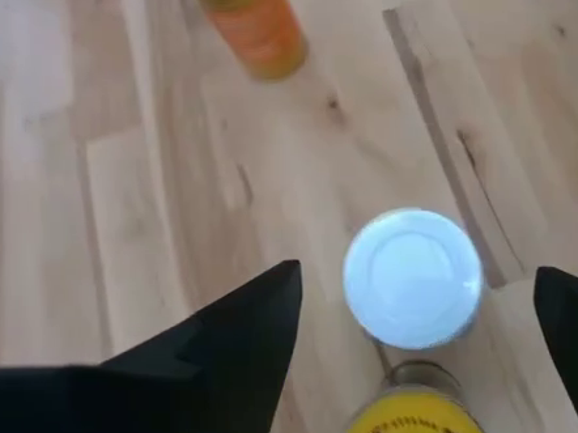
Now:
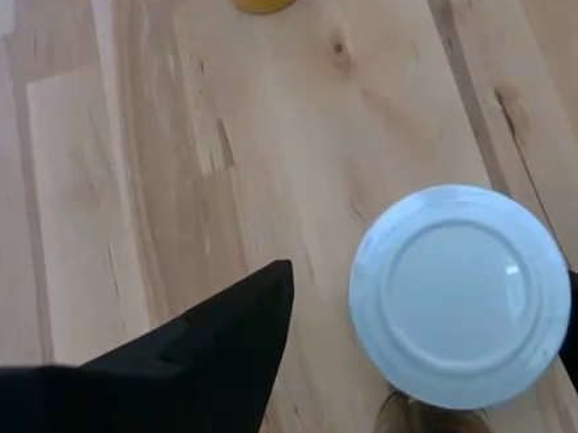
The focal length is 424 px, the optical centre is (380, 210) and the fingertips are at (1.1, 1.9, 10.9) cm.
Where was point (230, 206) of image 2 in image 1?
[251, 232]
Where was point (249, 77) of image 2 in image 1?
[262, 131]
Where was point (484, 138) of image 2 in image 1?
[451, 169]
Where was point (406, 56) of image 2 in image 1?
[389, 110]
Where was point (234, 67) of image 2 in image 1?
[251, 124]
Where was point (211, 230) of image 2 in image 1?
[237, 254]
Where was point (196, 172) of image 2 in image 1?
[224, 207]
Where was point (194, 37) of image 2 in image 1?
[217, 101]
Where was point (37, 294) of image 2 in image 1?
[99, 309]
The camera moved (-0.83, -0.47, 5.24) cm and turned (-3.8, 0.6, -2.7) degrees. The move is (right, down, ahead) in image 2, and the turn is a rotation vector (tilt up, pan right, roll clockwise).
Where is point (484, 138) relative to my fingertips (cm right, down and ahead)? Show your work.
Same point in image 1: (451, 169)
Lens distortion: small
Without the rotation = (451, 169) rotated by (3.8, -0.6, 2.7) degrees = (450, 144)
Shift in x = 450 - 484 = -34 px
Pixels from centre = 450 - 380 = 70 px
Depth = (focal length · move right - pixels from centre · move ahead) / shift = (424 · (-0.83) - 70 · 5.24) / (-34) = (-351.92 - 366.8) / (-34) = -718.72 / (-34) = 21.1 cm
Right of the camera = (x - centre x) · depth / focal length = (484 - 380) · 21.1 / 424 = 5.2 cm
Down from the camera = (y - centre y) · depth / focal length = (138 - 210) · 21.1 / 424 = -3.6 cm
Offset = (right, down, depth) - fingertips = (5.2, -3.6, 21.1) - (1.1, 1.9, 10.9) = (4.1, -5.5, 10.2) cm
Between the fingers? no
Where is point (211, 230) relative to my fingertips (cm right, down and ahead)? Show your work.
Same point in image 1: (237, 254)
Lens distortion: small
Without the rotation = (237, 254) rotated by (3.8, -0.6, 2.7) degrees = (231, 219)
Shift in x = 231 - 211 = 20 px
Pixels from centre = 231 - 380 = -149 px
Depth = (focal length · move right - pixels from centre · move ahead) / shift = (424 · (-0.83) - (-149) · 5.24) / 20 = (-351.92 - (-780.76)) / 20 = 428.84 / 20 = 21.4 cm
Right of the camera = (x - centre x) · depth / focal length = (211 - 380) · 21.4 / 424 = -8.5 cm
Down from the camera = (y - centre y) · depth / focal length = (230 - 210) · 21.4 / 424 = 1.0 cm
Offset = (right, down, depth) - fingertips = (-8.5, 1.0, 21.4) - (1.1, 1.9, 10.9) = (-9.6, -0.9, 10.5) cm
Between the fingers? no
